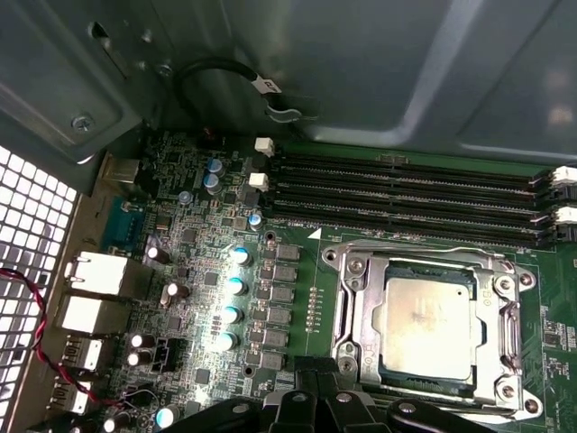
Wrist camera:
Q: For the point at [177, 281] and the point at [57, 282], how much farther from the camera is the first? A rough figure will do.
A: The depth of the point at [177, 281] exceeds that of the point at [57, 282] by 0.03 m.
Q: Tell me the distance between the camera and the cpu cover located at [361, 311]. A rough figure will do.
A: The depth of the cpu cover located at [361, 311] is 0.17 m.
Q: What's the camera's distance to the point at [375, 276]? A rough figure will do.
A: Looking through the camera, the point at [375, 276] is about 0.17 m away.
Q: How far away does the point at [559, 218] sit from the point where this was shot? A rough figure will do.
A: Seen from the camera, the point at [559, 218] lies at a depth of 0.16 m.
